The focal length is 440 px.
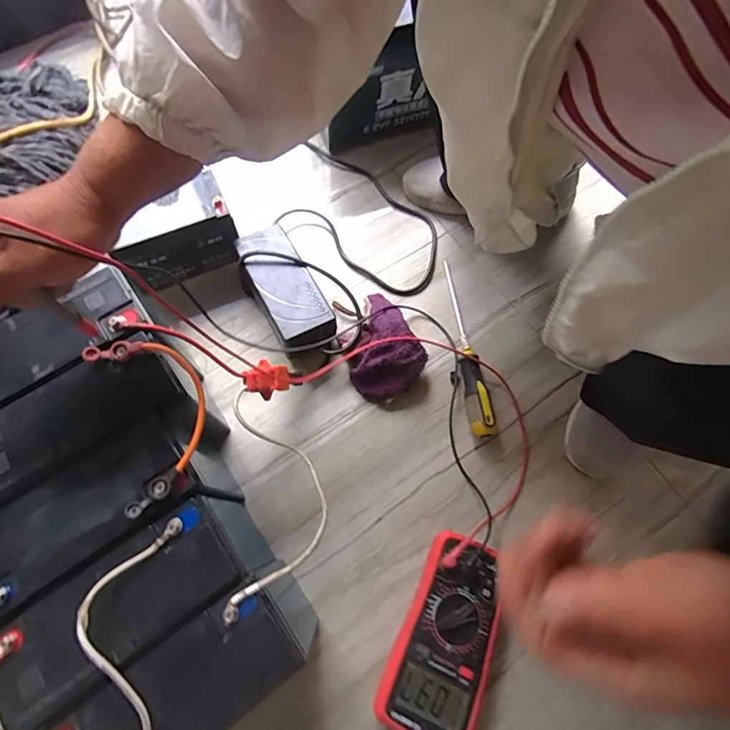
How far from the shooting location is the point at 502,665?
461mm

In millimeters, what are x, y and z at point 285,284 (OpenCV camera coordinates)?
(-99, -100, 542)

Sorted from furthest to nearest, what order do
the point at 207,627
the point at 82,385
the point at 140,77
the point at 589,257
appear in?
the point at 82,385
the point at 207,627
the point at 140,77
the point at 589,257

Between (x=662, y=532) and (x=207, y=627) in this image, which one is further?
(x=662, y=532)

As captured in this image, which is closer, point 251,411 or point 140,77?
point 140,77

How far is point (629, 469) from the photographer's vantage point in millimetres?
555

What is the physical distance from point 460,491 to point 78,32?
0.98 meters

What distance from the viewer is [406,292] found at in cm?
61.2

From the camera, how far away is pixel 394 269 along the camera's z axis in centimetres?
62.8

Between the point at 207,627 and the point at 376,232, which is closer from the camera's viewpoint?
the point at 207,627

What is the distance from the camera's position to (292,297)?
1.754 feet

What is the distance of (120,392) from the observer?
0.38 m

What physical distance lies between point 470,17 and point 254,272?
378 mm

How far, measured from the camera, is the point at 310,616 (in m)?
0.47

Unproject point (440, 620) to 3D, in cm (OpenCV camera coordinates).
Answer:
(7.6, 25.5, 43.6)

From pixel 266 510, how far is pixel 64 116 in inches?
25.39

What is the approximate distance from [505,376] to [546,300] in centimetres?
13.3

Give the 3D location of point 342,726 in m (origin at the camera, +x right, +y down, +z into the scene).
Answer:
(-0.023, 0.367, 0.444)

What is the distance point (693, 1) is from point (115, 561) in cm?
46.9

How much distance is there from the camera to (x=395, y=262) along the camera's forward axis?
0.63m

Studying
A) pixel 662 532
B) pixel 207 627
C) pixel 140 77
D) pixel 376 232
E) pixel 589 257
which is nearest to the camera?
pixel 589 257

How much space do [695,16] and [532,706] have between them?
569 mm

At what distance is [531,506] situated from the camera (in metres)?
0.51
